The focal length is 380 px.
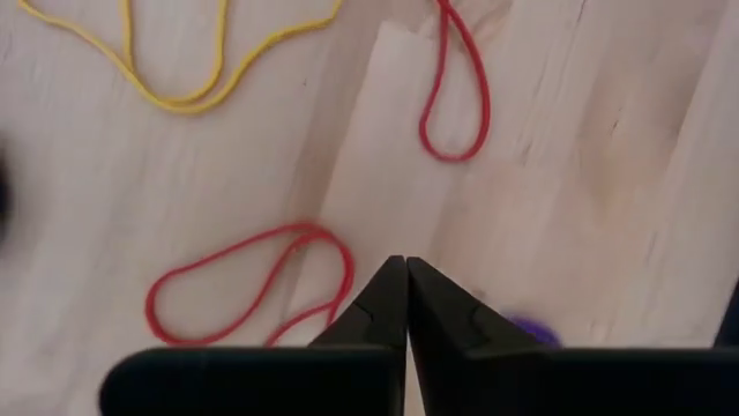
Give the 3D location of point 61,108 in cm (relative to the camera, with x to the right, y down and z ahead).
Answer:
(-10.7, -3.5, 12.7)

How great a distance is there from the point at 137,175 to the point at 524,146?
14.7 centimetres

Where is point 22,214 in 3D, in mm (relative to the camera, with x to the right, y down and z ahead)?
(-121, 1, 128)

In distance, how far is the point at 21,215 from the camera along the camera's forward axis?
128 mm

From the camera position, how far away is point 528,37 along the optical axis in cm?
14.7

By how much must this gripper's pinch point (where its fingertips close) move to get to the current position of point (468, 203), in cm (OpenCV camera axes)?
(2.8, -2.2, 4.0)

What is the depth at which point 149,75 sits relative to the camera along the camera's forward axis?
0.130 meters

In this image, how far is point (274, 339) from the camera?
14.4 centimetres

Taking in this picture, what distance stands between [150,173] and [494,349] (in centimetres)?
12.9

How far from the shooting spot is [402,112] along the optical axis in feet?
0.469

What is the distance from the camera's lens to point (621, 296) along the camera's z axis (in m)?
0.164

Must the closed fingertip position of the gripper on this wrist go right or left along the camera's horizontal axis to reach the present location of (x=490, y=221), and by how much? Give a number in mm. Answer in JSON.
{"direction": "right", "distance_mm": 38}

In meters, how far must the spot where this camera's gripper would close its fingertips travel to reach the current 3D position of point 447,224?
0.047

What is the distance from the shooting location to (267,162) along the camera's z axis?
138 millimetres

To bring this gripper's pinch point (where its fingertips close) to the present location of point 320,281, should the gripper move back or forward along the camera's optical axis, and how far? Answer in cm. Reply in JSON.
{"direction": "forward", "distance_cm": 3.5}

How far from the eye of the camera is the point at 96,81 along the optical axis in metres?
0.127

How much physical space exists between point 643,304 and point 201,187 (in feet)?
0.633

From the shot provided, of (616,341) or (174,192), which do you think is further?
(616,341)

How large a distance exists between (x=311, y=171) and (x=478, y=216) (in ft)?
0.226

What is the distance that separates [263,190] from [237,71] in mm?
43

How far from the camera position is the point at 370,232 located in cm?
14.6

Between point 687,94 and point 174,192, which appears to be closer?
point 174,192

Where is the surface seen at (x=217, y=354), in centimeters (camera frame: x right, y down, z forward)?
(-1.5, 1.4, 3.7)

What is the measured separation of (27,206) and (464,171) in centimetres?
15.8

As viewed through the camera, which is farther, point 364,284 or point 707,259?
point 707,259
